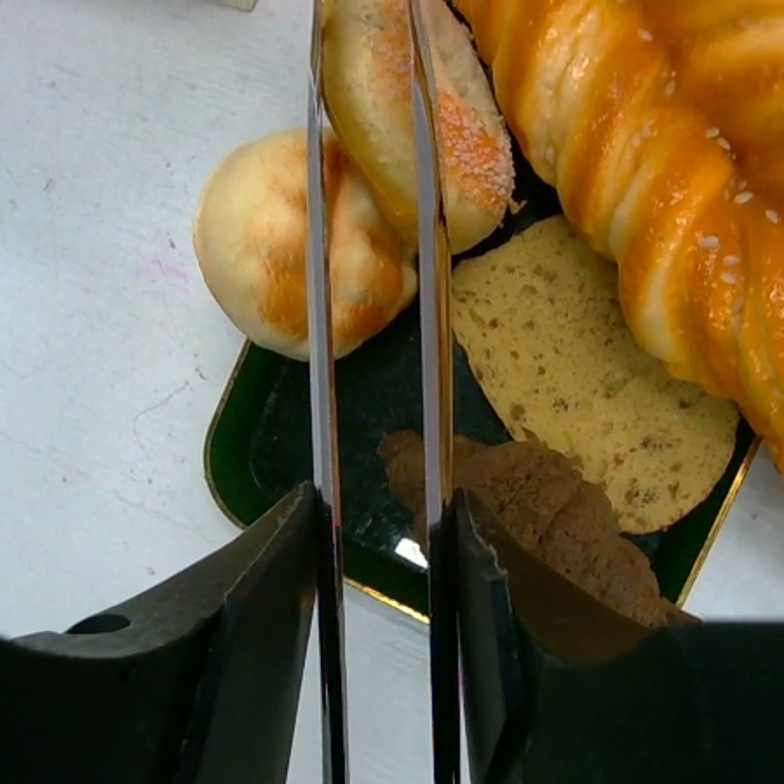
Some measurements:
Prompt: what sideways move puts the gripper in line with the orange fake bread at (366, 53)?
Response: left 0.007 m

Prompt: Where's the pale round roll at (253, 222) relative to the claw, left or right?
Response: left

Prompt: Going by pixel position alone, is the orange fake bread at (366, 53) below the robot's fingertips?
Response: no

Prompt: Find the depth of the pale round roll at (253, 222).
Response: about 0.199 m

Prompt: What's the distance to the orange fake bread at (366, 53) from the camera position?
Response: about 0.174 m

